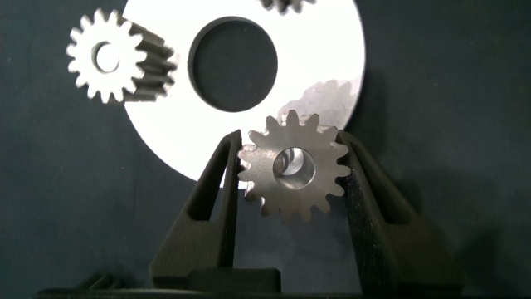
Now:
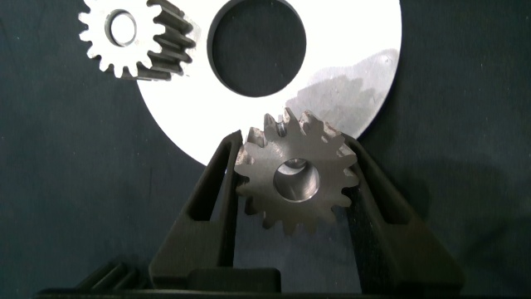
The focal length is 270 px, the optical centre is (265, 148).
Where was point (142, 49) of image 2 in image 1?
[126, 75]
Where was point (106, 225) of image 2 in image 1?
[92, 237]
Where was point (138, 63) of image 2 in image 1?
[123, 88]
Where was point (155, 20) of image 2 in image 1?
[137, 48]
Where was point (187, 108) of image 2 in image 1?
[168, 125]
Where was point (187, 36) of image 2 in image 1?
[168, 60]
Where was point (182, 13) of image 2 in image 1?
[163, 40]
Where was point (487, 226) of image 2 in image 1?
[448, 231]
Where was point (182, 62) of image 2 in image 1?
[165, 84]
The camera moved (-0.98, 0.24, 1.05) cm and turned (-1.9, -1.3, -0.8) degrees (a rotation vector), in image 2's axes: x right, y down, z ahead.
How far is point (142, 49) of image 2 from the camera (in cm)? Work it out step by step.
Same point in image 1: (126, 75)
Lens distortion: small
Corrected for the turn = (126, 75) rotated by (1.9, 1.3, 0.8) degrees = (133, 64)
Parallax in y = 64 - 49 = 15 px
Pixels from centre = 64 - 148 = -84 px
Depth = (focal length * move down - pixels from centre * move ahead) / parallax = (270 * 0.24 - (-84) * 1.05) / 15 = (64.8 - (-88.2)) / 15 = 153 / 15 = 10.2 cm
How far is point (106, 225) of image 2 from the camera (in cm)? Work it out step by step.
Same point in image 1: (92, 237)
Lens distortion: small
Corrected for the turn = (92, 237) rotated by (1.9, 1.3, 0.8) degrees = (101, 224)
Parallax in x = 101 - 106 = -5 px, too small to triangulate
Depth by eye ≈ 17.6 cm
